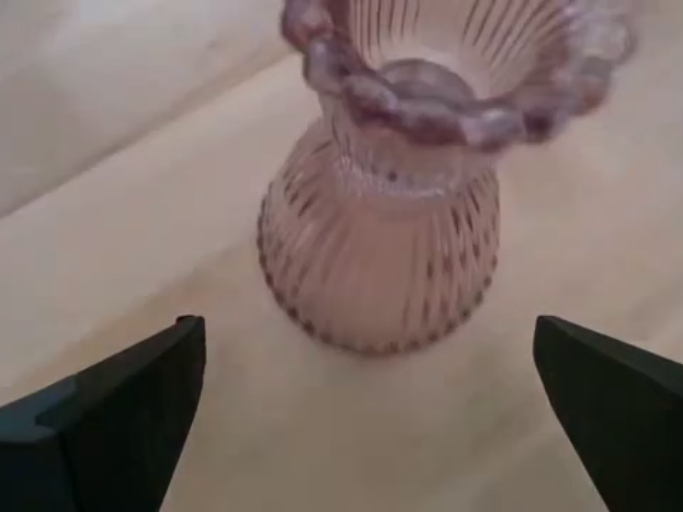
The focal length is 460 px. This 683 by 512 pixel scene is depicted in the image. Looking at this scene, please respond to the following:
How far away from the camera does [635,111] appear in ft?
0.49

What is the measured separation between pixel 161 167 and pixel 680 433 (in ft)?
0.46

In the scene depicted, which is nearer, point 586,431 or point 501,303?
point 586,431

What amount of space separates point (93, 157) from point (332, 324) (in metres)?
0.09

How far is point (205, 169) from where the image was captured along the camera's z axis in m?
0.14

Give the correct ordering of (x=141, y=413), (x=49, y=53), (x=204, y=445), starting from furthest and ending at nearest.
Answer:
(x=49, y=53) > (x=204, y=445) > (x=141, y=413)

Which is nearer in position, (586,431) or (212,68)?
(586,431)

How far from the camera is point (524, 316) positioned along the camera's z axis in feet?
0.44

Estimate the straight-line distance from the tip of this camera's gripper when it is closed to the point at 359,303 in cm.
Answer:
2.2

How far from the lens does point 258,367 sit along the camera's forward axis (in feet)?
0.42

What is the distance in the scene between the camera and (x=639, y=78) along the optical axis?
15.0 cm

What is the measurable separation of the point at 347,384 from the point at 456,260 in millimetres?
46

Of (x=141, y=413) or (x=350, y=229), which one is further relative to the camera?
(x=350, y=229)

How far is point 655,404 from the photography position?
73 millimetres

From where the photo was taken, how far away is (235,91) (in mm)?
146

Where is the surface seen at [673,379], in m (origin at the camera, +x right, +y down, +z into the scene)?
(0.052, 0.019, 0.073)

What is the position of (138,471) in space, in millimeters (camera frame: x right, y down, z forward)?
(-34, 36, 75)

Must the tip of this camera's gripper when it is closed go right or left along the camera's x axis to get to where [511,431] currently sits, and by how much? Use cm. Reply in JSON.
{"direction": "right", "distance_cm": 3.9}

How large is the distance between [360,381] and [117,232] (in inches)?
3.31

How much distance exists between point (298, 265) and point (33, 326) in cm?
7.8

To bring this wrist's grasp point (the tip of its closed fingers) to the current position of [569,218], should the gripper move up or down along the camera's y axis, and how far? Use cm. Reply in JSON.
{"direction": "up", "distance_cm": 3.2}

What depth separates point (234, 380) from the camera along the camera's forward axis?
128 mm

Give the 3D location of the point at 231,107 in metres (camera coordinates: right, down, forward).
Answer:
(-0.035, -0.047, 0.145)

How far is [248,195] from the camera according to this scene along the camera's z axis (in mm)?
139

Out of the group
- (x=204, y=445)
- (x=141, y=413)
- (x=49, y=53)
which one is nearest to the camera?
(x=141, y=413)

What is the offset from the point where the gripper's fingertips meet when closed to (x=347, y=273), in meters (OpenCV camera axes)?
(-0.006, -0.015, 0.020)

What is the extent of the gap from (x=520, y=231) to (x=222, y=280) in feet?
0.29
